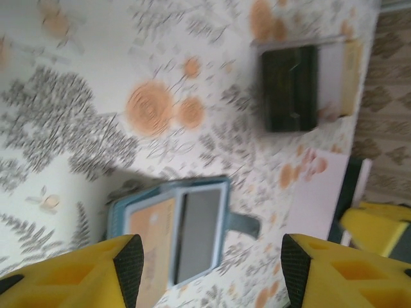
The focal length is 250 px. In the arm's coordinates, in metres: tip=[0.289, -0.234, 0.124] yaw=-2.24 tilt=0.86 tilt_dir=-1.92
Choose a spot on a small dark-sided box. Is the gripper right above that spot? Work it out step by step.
Small dark-sided box: pixel (292, 86)
Spot straight below the gripper: (89, 183)
Offset right in the picture ≈ 0.204 m
Offset up in the picture ≈ 0.067 m
Picture right, in the arm's axes = (cos(yaw), sin(yaw)) = (cos(-2.24), sin(-2.24)) = (-0.620, -0.784)
Picture up, in the arm's axes = (-sin(yaw), cos(yaw)) = (0.784, -0.620)
Move = offset right × picture right + offset up × picture up = 0.204 × (-0.620, -0.784) + 0.067 × (0.784, -0.620) = (-0.074, -0.201) m
Target = tip + move = (0.289, -0.234) + (-0.074, -0.201) = (0.215, -0.435) m
Distance to move = √((-0.074)² + (-0.201)²) = 0.214 m
Lined up (within 0.02 m)? 0.214 ≥ 0.02, so no
